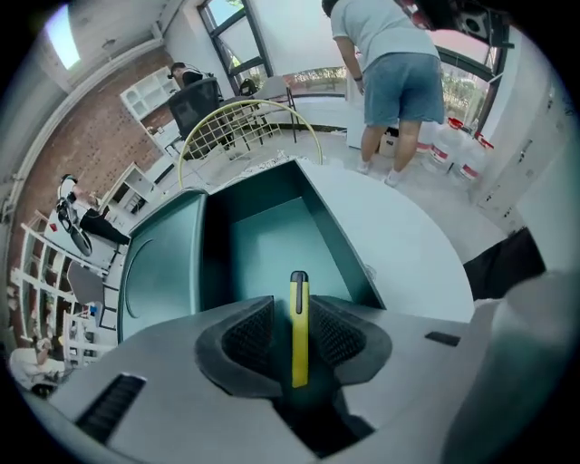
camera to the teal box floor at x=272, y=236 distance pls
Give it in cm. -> 14.0
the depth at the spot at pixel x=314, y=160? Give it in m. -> 1.284
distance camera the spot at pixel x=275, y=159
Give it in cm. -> 57.6
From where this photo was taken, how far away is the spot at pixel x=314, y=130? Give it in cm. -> 159.2
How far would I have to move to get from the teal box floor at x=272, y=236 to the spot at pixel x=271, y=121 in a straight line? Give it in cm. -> 241.4
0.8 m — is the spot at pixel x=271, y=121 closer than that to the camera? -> Nope.
